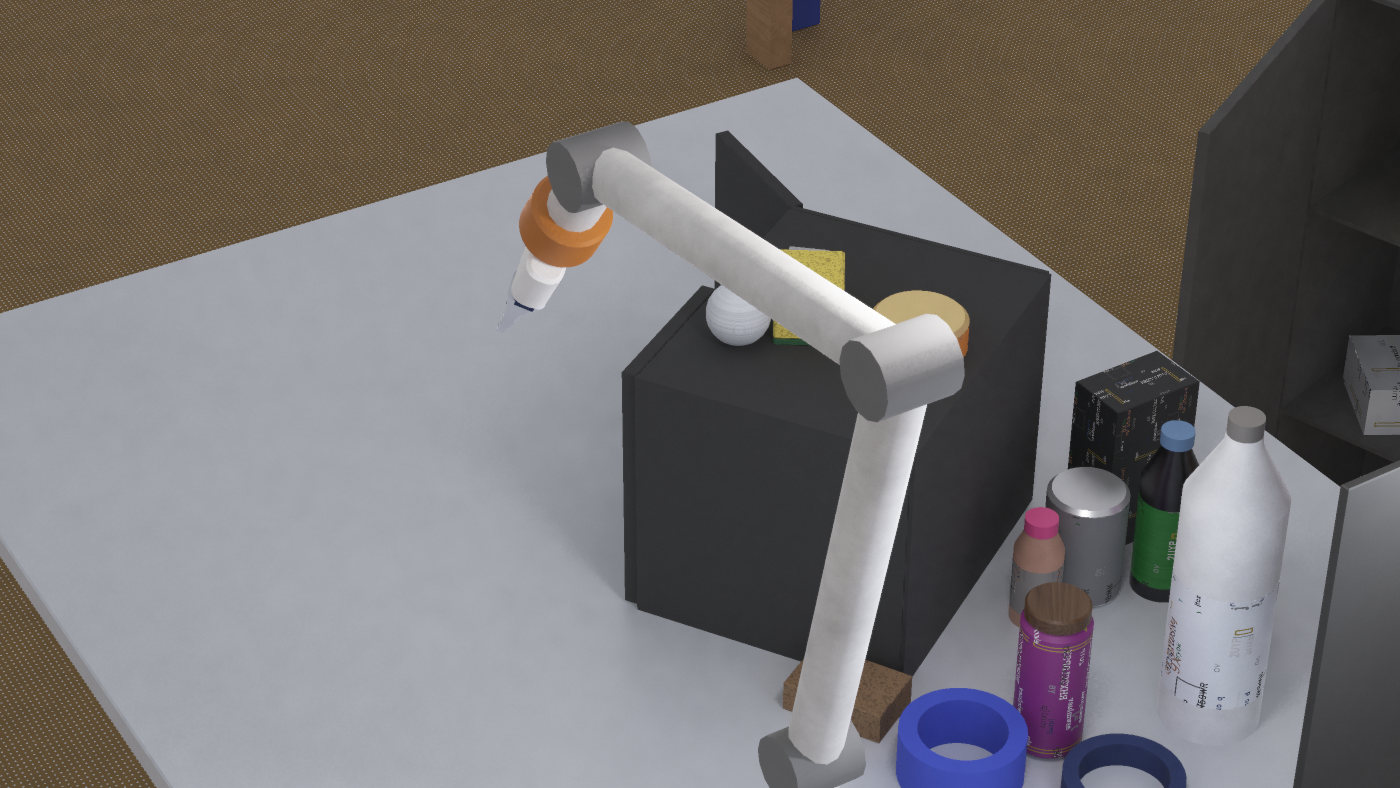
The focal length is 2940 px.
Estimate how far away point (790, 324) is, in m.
1.98
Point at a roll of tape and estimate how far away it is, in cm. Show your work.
Location: (963, 726)
Endpoints: (897, 738), (1027, 738)
Size in the image = 1027 − 897 = 130 px
Real size ≈ 10.8 cm
Distance = focal length × real size / size in the image = 2940 × 10.8 / 130 = 244.2 cm
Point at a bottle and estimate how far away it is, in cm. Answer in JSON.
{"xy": [1035, 558], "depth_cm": 257.9}
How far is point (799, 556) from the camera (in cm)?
252.3
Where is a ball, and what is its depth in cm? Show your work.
Location: (734, 318)
Endpoints: (707, 303), (758, 338)
Size in the image = √((758 − 707)² + (338 − 303)²) = 62 px
Real size ≈ 5.3 cm
Distance = focal length × real size / size in the image = 2940 × 5.3 / 62 = 251.3 cm
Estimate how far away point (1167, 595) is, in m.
2.65
